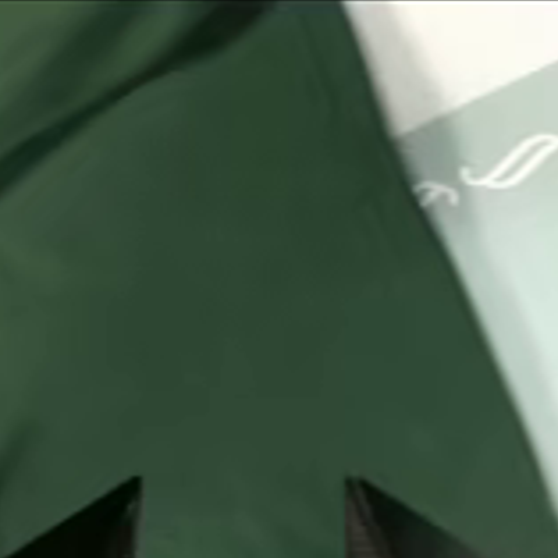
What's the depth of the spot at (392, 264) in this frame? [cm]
26 centimetres

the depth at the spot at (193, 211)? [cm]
29 centimetres

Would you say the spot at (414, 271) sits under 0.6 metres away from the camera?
yes

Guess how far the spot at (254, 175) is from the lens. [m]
0.28 metres

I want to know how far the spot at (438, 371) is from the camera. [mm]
258 millimetres

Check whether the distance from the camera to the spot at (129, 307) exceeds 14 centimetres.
yes

